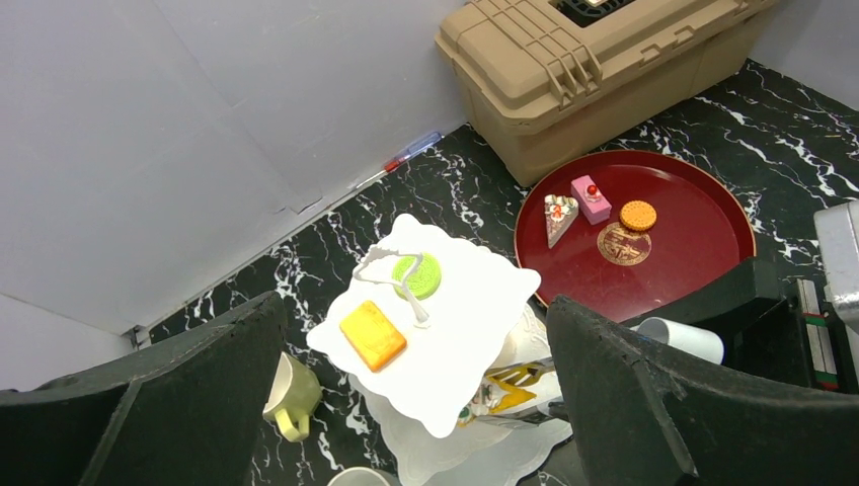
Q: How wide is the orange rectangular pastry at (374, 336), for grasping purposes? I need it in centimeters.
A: It measures about 3.5 centimeters.
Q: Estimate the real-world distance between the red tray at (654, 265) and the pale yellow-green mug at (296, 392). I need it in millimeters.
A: I get 498 millimeters.
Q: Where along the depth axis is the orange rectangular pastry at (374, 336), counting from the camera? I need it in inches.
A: Maybe 14.1 inches.
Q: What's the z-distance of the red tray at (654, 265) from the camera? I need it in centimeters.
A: About 59.0 centimeters from the camera.
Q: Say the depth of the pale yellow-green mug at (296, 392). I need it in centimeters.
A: About 53.8 centimeters.
